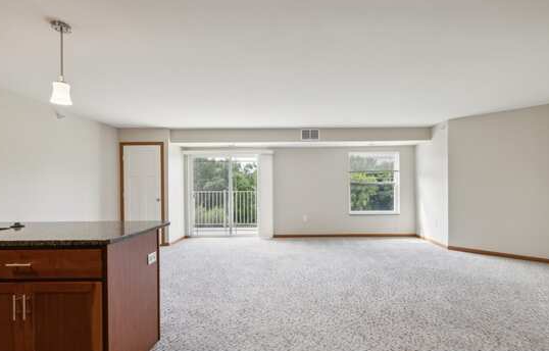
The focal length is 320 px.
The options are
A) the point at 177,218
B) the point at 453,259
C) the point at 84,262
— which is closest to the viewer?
the point at 84,262

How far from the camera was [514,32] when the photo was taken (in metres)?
2.34

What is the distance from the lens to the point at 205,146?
22.6 ft

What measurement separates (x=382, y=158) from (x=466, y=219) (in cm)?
230

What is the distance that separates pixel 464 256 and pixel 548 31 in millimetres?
3606

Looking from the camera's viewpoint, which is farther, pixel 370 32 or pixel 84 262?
pixel 370 32

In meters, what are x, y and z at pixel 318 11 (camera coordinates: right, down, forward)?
(0.30, -1.08, 2.14)

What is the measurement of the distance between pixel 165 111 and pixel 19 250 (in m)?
3.43

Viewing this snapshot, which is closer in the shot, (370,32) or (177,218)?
(370,32)

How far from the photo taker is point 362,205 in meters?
6.97

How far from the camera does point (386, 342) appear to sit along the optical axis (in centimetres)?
222

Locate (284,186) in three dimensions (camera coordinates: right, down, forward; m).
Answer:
(0.22, 0.24, 6.98)

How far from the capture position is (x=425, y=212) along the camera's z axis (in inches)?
251

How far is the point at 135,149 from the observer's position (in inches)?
247

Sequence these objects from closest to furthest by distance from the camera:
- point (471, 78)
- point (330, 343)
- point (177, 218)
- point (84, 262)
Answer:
point (84, 262) < point (330, 343) < point (471, 78) < point (177, 218)

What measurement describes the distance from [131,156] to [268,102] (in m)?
3.35

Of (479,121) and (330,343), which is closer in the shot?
(330,343)

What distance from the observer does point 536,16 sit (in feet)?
6.96

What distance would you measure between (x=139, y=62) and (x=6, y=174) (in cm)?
233

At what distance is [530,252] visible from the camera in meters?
4.52

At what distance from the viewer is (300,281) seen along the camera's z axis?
3788 mm

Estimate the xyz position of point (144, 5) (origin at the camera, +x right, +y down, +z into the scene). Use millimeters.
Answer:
(-813, -1066, 2098)

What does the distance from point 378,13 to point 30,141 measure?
14.4 feet
